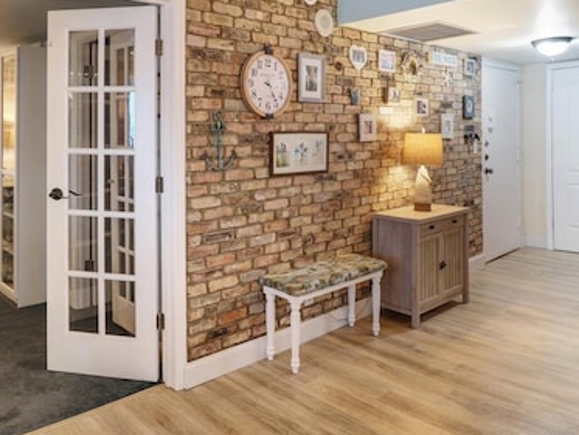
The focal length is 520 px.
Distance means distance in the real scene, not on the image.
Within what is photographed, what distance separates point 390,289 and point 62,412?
2.49 metres

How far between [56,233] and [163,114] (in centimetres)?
95

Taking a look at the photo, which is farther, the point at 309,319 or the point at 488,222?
the point at 488,222

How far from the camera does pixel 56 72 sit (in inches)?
114

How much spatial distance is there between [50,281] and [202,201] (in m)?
1.02

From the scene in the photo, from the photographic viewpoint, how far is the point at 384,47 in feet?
14.1

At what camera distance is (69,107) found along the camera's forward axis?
9.56 ft

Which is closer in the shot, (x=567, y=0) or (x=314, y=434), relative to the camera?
(x=314, y=434)

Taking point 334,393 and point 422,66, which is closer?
point 334,393

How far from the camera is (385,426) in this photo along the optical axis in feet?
8.55

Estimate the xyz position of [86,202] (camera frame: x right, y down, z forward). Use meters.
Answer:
(-1.19, -0.09, 2.96)

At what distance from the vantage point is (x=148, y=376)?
117 inches

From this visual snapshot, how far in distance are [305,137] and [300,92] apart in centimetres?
30

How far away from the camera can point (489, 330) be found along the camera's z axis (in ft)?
13.0

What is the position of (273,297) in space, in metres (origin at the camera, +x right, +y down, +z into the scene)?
(-0.11, 0.50, 3.30)

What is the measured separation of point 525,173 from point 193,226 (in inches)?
204

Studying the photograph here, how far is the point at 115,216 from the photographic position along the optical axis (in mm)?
2914

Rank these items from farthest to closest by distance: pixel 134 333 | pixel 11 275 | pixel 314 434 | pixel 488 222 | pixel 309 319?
pixel 488 222 > pixel 11 275 > pixel 309 319 > pixel 134 333 > pixel 314 434

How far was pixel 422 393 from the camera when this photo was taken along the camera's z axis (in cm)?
296

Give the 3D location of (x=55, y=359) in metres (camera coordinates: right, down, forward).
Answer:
(-1.41, 0.85, 3.05)

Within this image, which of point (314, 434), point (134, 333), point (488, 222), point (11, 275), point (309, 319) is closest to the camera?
point (314, 434)

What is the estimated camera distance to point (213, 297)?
3.09 metres

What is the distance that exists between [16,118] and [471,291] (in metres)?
4.25
